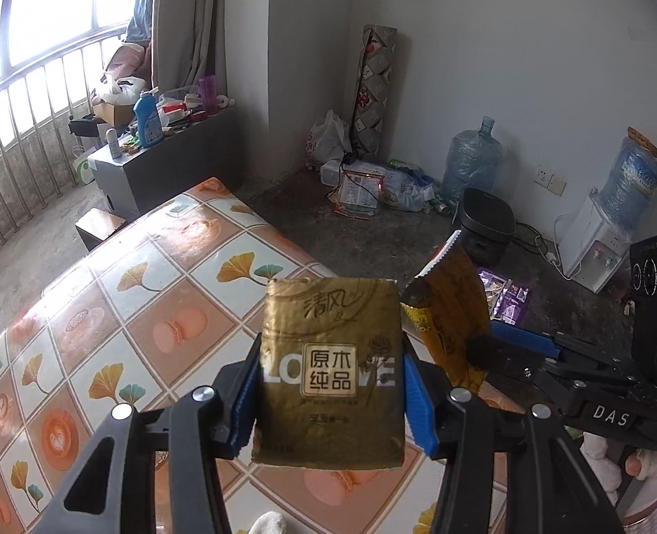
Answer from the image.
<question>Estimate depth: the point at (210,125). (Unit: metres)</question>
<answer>0.934 metres</answer>
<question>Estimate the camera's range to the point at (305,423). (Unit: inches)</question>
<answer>3.3 inches</answer>
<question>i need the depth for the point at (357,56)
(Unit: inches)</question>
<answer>46.7 inches</answer>
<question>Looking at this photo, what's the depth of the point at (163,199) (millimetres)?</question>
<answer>869 millimetres</answer>
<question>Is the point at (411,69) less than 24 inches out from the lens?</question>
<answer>no</answer>
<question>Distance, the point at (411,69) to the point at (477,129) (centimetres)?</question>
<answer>43.7 centimetres</answer>
